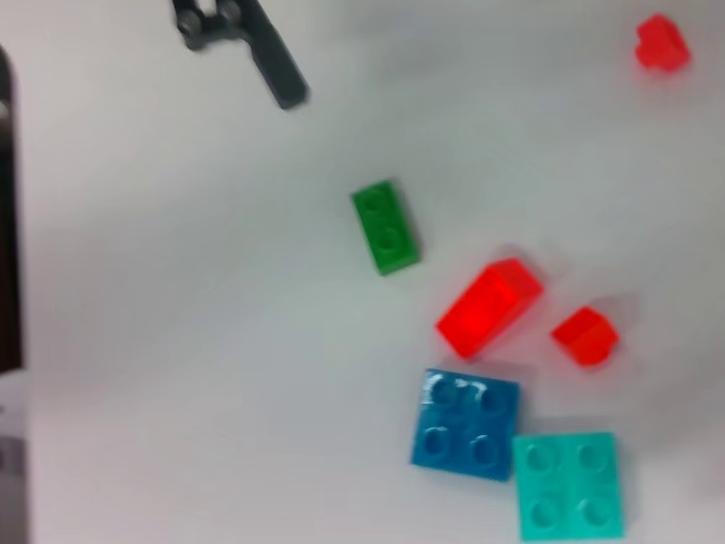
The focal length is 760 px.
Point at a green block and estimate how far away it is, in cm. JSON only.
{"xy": [570, 487], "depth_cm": 23.6}
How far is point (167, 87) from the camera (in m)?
0.319
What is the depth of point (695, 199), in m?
0.267
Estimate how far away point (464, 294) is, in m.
0.253
